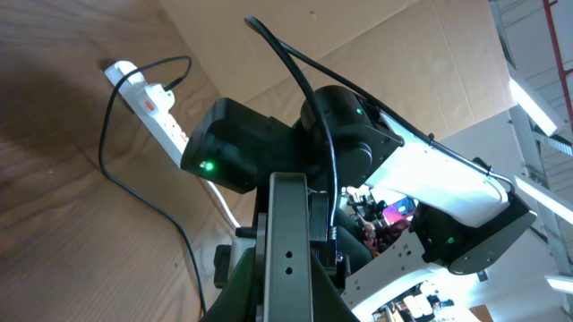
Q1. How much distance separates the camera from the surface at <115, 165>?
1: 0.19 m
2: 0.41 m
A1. 2: 0.41 m

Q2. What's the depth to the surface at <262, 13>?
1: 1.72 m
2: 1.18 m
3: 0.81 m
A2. 3: 0.81 m

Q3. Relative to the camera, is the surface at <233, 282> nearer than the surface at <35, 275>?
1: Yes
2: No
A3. 1: Yes

